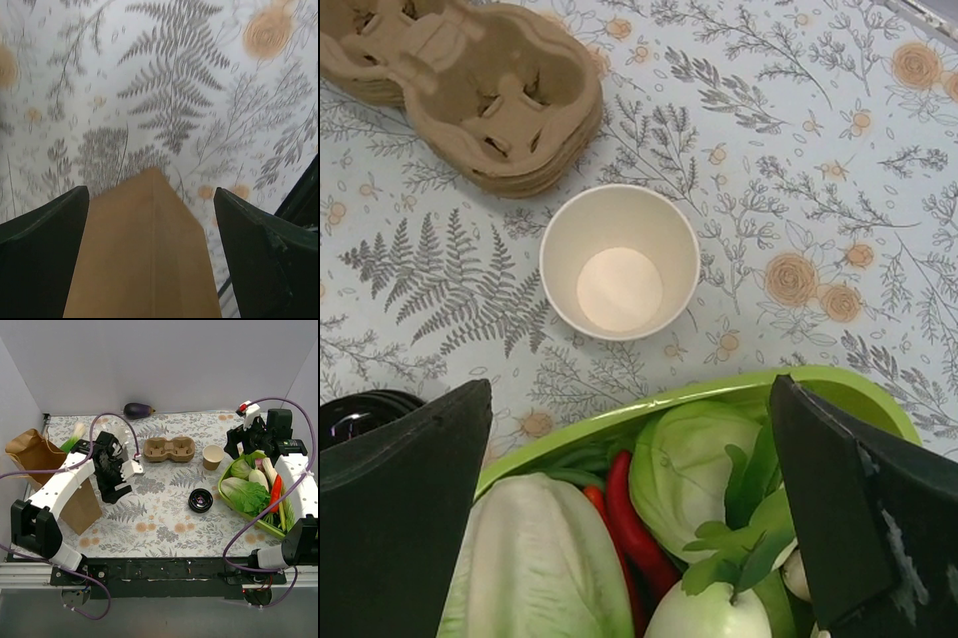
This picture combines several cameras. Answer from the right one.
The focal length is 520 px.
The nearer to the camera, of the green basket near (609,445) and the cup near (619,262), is the green basket.
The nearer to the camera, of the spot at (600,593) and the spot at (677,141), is the spot at (600,593).
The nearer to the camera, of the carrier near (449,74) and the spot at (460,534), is the spot at (460,534).
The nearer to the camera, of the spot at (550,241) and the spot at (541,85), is the spot at (550,241).
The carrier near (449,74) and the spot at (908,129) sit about 13.2 in from each other.
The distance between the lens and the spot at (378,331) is 14.3 in.
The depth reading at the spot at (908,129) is 15.9 in.
